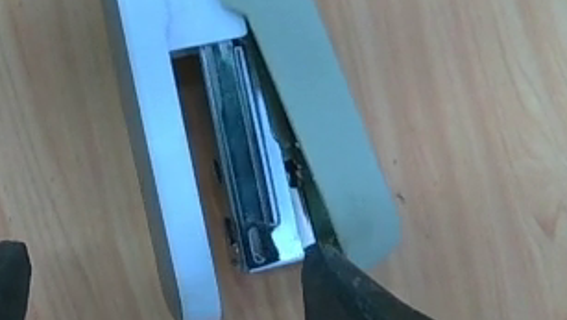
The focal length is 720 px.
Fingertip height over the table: 3.3 cm
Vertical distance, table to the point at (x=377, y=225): 2.7 cm
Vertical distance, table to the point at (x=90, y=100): 0.0 cm
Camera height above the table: 18.0 cm
